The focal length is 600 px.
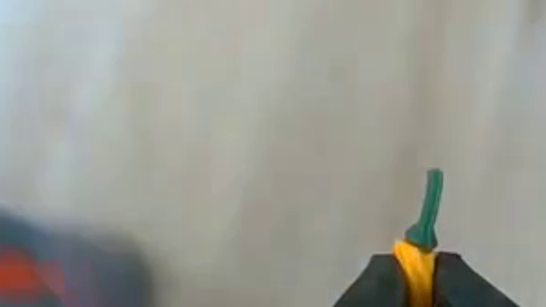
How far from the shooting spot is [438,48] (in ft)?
0.771

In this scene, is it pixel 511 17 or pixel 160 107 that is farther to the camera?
pixel 160 107

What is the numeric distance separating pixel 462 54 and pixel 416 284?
164 millimetres

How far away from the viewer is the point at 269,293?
0.778 ft

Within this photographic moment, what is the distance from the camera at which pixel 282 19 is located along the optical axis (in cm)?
25.0

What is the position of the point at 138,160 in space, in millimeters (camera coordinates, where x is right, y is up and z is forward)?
(-54, -3, 256)

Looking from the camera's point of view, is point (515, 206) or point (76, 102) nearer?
point (515, 206)

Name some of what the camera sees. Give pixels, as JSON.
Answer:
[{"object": "green stem", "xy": [434, 193]}]

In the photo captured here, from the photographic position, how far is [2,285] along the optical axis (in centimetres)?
26.0

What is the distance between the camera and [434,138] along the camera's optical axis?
23.1 centimetres

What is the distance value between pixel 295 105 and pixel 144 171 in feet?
0.222

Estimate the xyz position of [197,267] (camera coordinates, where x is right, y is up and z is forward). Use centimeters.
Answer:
(-2.9, -4.6, 24.5)

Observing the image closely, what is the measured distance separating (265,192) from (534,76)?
11.7 centimetres

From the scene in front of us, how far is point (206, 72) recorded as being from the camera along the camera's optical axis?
0.254 meters

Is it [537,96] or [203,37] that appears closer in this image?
[537,96]

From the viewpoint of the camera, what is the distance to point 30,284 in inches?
10.15

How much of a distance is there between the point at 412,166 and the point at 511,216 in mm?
43

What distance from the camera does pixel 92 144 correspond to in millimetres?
261
